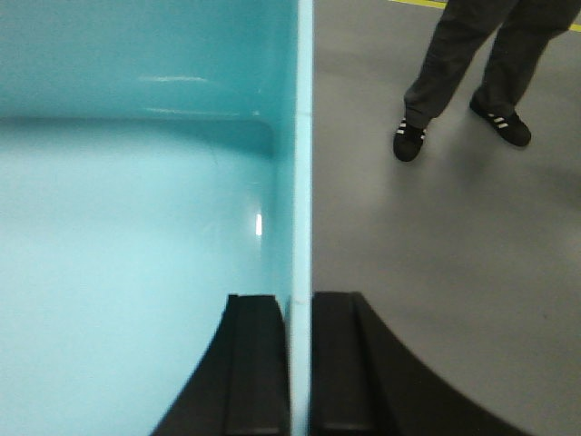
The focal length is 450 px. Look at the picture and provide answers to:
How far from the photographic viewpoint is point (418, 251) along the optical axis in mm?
1389

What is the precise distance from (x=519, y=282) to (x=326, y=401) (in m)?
1.476

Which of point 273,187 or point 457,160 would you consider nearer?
point 273,187

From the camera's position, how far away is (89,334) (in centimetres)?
21.2

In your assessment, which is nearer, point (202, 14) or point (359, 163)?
point (202, 14)

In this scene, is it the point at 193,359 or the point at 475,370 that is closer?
the point at 193,359

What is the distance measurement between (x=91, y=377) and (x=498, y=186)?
5.175 feet

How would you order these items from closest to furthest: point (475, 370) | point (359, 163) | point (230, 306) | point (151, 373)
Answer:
point (230, 306)
point (151, 373)
point (475, 370)
point (359, 163)

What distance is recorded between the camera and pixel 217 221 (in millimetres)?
217

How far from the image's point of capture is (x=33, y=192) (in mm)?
212

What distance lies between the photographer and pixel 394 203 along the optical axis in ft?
4.879

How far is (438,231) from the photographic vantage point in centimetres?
143.8

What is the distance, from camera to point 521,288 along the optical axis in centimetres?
136.3

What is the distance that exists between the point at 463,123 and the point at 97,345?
171.1 cm

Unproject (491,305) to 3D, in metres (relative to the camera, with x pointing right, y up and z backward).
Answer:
(0.584, -0.294, -1.316)

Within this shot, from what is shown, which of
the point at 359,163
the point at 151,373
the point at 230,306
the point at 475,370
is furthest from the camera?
the point at 359,163

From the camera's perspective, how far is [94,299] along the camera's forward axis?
0.698ft

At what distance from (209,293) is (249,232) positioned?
35mm

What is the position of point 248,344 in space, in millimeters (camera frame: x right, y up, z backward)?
(-9, -29, -94)

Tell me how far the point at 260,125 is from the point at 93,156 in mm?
86

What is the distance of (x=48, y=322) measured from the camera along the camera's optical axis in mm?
213

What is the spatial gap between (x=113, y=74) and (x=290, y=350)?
7.76 inches

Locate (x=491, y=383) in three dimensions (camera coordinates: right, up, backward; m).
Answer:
(0.533, -0.476, -1.203)
